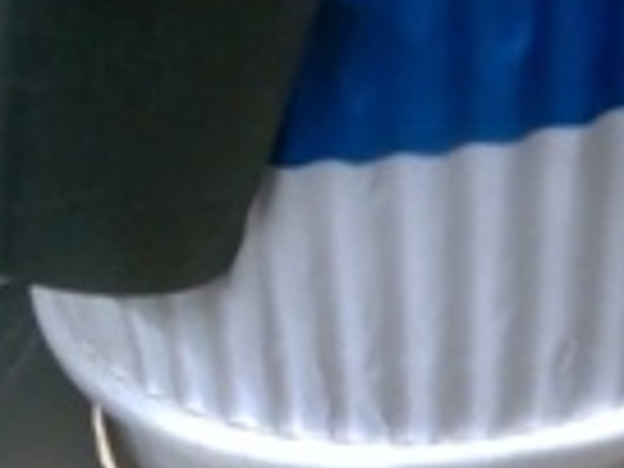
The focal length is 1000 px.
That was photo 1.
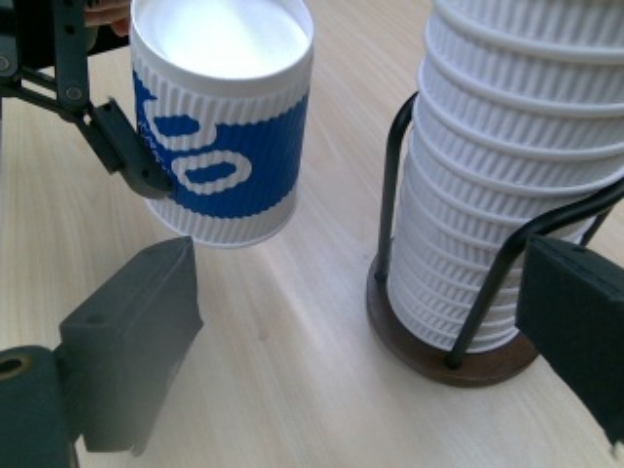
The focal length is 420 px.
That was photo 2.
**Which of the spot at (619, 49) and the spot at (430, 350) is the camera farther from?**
spot at (430, 350)

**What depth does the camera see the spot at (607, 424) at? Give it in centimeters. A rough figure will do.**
7

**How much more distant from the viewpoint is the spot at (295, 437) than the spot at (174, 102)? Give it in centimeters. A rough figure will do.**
8

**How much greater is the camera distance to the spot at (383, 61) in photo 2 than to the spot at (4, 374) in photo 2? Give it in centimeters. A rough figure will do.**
38

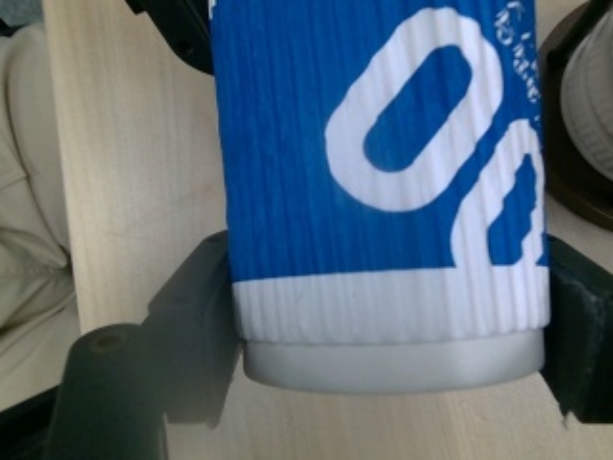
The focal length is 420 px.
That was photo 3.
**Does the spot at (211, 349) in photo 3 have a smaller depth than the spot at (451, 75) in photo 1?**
No.

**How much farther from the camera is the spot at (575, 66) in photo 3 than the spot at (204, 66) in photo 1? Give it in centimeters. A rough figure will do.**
10

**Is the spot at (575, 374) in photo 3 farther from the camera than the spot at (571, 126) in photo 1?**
Yes.

